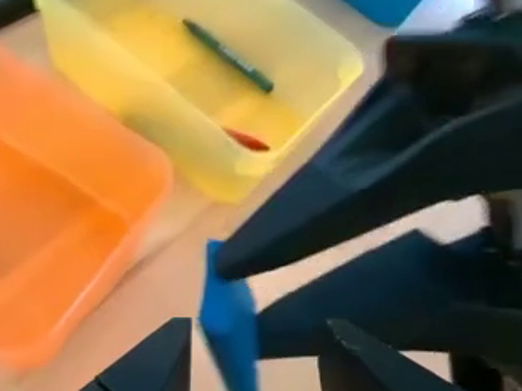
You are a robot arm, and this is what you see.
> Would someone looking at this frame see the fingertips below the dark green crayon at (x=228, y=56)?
Yes.
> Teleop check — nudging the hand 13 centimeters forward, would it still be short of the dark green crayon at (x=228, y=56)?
Yes.
